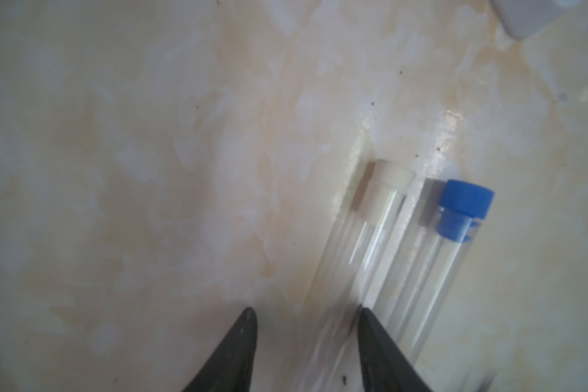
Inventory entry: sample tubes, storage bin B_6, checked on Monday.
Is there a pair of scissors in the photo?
No, there isn't.
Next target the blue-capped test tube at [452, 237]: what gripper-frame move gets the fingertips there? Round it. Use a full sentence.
Expressed in the hand's own frame, the displacement to the blue-capped test tube at [452, 237] is 6 centimetres right, 4 centimetres up and 0 centimetres forward.
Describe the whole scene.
Two clear, capped tubes lie side by side on a cream and tan marbled surface, one with a white cap and one with a blue cap. Dark gripper tips reach in from the bottom edge, and part of a whitish object shows in the top right corner.
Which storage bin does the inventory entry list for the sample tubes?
B_6
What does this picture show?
It shows a gripper's dark tips near two clear capped tubes lying on a marbled, cream-coloured surface.
